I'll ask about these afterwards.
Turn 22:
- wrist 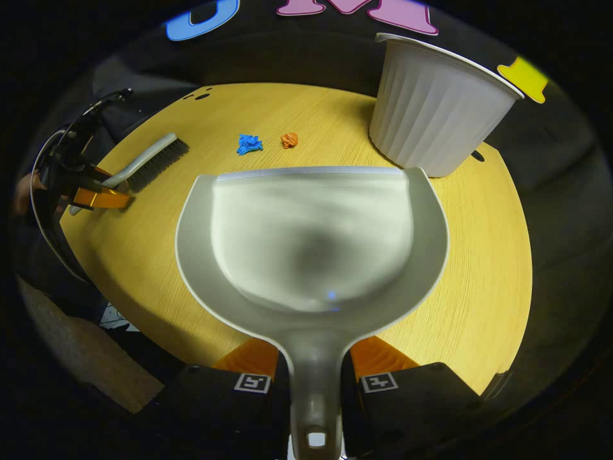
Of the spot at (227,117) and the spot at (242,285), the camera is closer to the spot at (242,285).
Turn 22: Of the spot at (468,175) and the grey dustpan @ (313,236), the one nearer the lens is the grey dustpan @ (313,236).
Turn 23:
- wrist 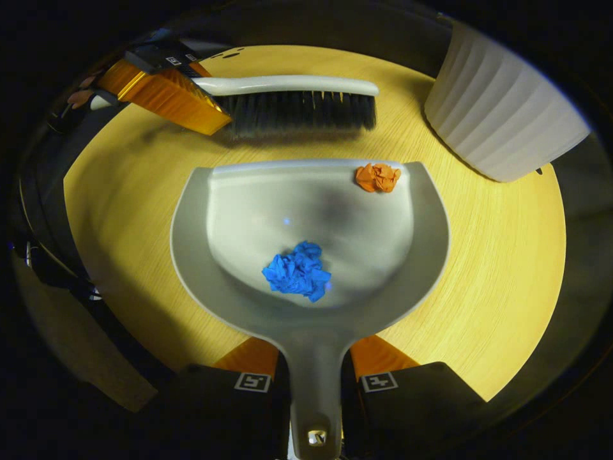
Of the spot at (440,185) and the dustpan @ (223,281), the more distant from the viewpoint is the spot at (440,185).
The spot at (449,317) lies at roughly 13 cm from the camera.
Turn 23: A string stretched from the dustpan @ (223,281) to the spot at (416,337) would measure 17 cm.
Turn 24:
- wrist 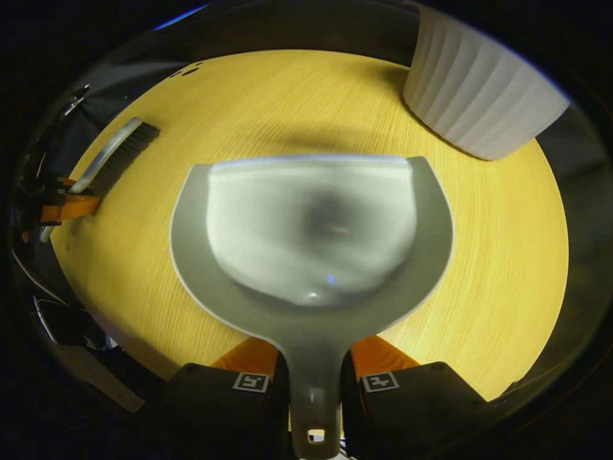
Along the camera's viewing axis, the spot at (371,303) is 13 cm out.
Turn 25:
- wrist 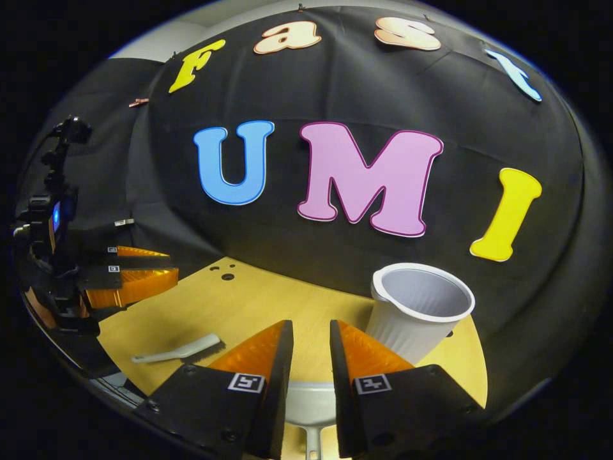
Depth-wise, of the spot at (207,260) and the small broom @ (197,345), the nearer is the small broom @ (197,345).
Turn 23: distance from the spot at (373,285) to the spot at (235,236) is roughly 12 cm
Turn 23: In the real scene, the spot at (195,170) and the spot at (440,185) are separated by 24 cm, point to point.
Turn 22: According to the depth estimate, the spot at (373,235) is 16 cm from the camera.
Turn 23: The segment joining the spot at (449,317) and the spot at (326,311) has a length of 12 cm.
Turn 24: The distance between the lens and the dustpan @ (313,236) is 16 cm.
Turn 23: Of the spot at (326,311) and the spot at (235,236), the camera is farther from the spot at (235,236).
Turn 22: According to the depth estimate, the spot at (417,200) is 16 cm from the camera.
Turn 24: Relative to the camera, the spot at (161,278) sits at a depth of 17 cm.
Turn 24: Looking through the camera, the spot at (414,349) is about 14 cm away.
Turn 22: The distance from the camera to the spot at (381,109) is 24 cm.
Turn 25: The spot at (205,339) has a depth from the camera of 38 cm.
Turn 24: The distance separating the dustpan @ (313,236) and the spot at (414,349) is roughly 15 cm.
